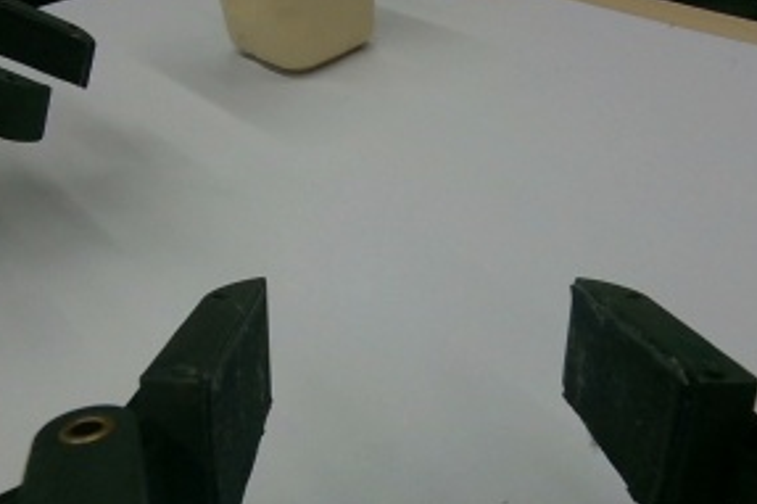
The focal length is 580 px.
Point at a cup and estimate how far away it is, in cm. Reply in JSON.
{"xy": [296, 14], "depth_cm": 33.7}
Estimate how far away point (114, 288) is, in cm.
23.7
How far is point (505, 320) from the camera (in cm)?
21.4
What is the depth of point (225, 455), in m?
0.07
